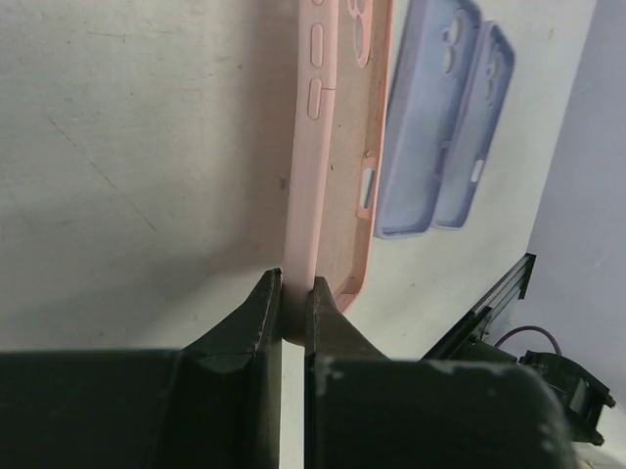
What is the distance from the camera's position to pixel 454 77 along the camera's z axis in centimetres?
25.9

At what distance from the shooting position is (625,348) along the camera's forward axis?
65.1cm

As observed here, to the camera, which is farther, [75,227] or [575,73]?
[575,73]

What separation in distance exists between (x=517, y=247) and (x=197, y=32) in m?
0.597

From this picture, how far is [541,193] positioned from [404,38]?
517 millimetres

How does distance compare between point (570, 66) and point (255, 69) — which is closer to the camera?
point (255, 69)

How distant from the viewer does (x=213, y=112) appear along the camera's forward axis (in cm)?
13.7

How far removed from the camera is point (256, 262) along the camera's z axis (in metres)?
0.175

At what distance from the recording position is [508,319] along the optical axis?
718mm

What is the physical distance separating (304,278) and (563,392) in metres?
0.412

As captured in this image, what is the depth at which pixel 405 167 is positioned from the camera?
246 mm

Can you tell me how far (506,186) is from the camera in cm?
44.3

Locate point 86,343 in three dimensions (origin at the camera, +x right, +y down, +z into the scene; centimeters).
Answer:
(-7.5, 3.5, 12.7)

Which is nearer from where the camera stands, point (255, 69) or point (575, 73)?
point (255, 69)

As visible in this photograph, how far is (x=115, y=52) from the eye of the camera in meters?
0.108

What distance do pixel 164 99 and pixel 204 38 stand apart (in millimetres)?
25

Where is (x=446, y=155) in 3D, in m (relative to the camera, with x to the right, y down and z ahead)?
(0.098, -0.060, 0.278)

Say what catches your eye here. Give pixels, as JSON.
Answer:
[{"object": "empty pink case", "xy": [333, 147]}]
